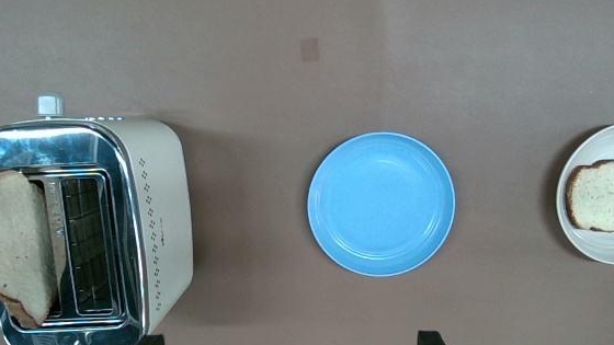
Query: To the gripper's fingertips, which is closer: the plate near (382, 188) or the toaster?
Result: the toaster
Query: Locate the slice first; is the toaster on its left or right side in the image?
Result: right
Query: Looking at the picture, is the slice down or up from the plate near (382, 188)? Just say which.
Result: down
Query: compared to the slice, is the plate near (382, 188) closer to or farther from the camera?
Result: farther
